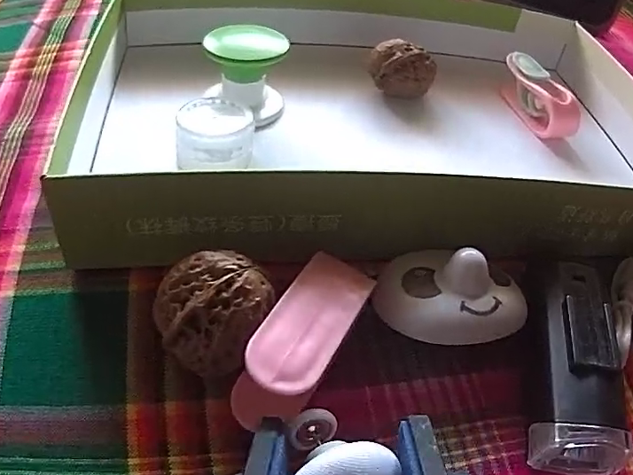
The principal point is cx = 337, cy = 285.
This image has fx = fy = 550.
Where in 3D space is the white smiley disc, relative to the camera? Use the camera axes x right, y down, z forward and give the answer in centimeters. (2.9, 0.1, 13.9)
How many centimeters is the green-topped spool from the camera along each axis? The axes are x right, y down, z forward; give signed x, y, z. (-3.5, -8.2, 18.6)
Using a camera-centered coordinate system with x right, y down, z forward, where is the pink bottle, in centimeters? (9.1, -8.6, 22.6)
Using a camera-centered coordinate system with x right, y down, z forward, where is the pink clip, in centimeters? (-0.8, 0.9, 12.3)
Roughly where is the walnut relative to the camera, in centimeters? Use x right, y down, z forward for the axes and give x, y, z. (-2.8, 0.3, 12.1)
